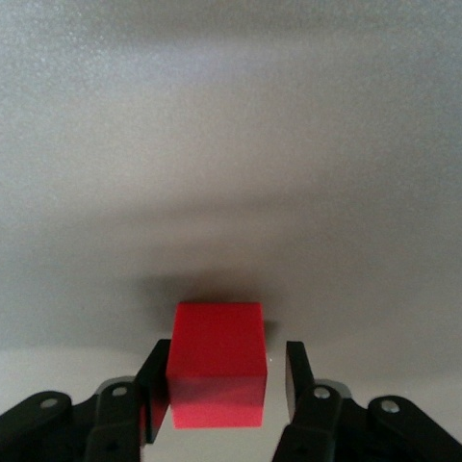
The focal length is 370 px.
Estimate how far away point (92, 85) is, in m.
0.105
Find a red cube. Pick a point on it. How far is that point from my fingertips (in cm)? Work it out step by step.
Where the fingertips would meet: at (229, 376), depth ≈ 16.4 cm
Red cube: at (218, 361), depth ≈ 12.8 cm
Forward = object depth − fingertip depth = 12.8 − 16.4 = -3.6 cm
Right of the fingertips ≈ -0.2 cm
Down from the fingertips ≈ -1.9 cm
Total distance = √(forward² + right² + down²) = √((-3.6)² + (-0.2)² + (-1.9)²) = 4.1 cm
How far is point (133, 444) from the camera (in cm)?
8.6
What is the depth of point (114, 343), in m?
0.162
